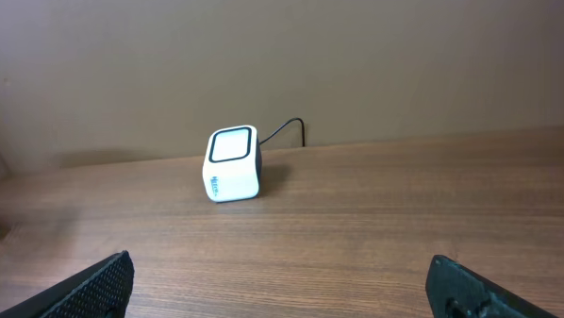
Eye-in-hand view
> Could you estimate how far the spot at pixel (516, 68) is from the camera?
0.499 meters.
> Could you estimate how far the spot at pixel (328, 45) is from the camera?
0.543 meters.
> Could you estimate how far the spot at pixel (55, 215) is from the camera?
0.577 meters.
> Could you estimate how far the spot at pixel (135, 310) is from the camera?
0.335 meters.
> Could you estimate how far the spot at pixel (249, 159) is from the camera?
0.489 meters.
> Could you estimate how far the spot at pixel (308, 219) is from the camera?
0.423 meters.
